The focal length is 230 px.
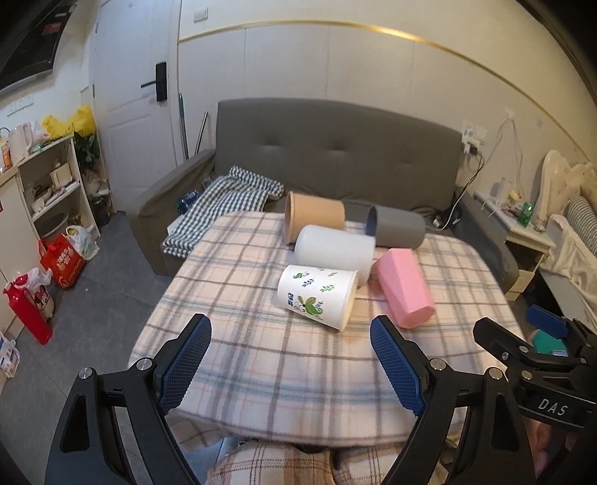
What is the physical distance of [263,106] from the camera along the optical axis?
86.0 cm

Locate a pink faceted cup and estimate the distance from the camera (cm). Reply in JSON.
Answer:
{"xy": [404, 293], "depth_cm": 24.8}

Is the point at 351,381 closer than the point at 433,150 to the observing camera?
Yes

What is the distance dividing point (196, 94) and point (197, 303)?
118.1 cm

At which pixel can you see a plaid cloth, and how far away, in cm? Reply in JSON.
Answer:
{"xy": [261, 358], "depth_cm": 22.9}

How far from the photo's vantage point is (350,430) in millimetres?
165

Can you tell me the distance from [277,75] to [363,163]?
0.587 meters

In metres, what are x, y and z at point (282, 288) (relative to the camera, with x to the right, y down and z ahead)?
(-0.009, 0.037, 0.256)

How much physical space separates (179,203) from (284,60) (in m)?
0.810

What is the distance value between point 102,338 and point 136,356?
2.800ft

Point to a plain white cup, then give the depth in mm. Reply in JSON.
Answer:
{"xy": [333, 252], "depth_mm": 287}

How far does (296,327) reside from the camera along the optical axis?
264mm

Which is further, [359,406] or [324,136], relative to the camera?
[324,136]

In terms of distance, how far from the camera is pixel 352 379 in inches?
8.26

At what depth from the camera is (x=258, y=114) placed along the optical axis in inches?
34.74

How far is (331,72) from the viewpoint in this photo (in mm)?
780

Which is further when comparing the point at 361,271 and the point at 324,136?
the point at 324,136

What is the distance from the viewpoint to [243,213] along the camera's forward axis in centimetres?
47.4

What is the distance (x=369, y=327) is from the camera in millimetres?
265

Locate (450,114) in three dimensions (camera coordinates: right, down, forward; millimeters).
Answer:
(769, -675, 743)

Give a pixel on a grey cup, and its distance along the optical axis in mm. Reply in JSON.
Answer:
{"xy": [397, 227], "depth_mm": 359}

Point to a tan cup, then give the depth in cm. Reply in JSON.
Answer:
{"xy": [313, 216], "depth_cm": 34.1}

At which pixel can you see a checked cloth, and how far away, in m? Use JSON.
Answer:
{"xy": [223, 201], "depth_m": 0.825}
